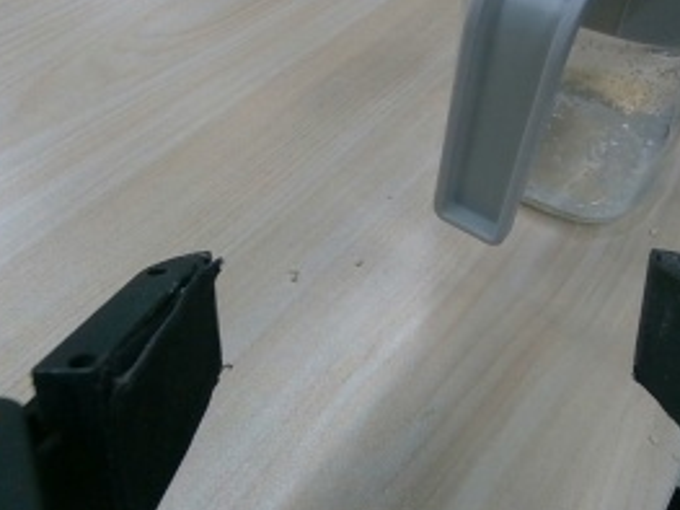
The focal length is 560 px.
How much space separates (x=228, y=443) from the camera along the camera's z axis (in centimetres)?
14.4

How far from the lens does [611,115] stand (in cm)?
14.6

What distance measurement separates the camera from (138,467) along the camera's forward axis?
0.237 ft

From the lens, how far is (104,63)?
24.0 centimetres

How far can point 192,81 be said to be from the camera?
0.232 m

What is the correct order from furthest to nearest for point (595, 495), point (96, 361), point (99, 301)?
point (99, 301), point (595, 495), point (96, 361)

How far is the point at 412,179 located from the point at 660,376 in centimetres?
12.1

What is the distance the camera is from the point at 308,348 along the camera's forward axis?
0.159 metres

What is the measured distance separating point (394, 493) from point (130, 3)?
248 millimetres

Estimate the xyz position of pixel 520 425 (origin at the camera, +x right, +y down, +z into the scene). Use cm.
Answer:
(4.7, 4.4, 14.2)

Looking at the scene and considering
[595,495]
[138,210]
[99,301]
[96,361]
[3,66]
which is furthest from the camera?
[3,66]

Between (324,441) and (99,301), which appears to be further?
(99,301)

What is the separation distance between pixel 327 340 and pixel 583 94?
97 millimetres

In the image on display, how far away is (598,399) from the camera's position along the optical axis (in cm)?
14.5

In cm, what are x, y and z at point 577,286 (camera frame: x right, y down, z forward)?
(7.3, 1.0, 16.6)

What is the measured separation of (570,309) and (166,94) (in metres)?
0.171

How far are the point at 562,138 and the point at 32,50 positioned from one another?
22.2 centimetres

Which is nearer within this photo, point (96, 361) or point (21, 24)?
point (96, 361)

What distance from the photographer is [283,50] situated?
0.243m

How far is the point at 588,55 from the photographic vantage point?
0.439ft

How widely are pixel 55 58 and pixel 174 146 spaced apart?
0.268ft

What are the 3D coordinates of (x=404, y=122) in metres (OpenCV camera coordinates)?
(0.025, -0.051, 0.214)
